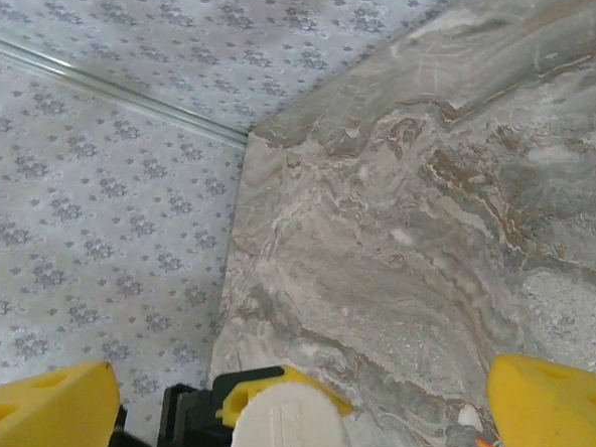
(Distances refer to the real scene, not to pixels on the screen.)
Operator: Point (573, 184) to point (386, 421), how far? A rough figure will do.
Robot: Approximately 268 mm
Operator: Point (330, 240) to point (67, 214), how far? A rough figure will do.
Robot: Approximately 475 mm
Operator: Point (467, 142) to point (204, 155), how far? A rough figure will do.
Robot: Approximately 589 mm
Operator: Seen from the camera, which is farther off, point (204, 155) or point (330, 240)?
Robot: Point (204, 155)
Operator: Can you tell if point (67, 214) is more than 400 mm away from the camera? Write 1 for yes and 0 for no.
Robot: 1
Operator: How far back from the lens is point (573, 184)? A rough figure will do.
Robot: Approximately 290 mm
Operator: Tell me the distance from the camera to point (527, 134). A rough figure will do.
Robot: Approximately 329 mm
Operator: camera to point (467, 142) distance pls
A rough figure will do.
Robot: Approximately 377 mm
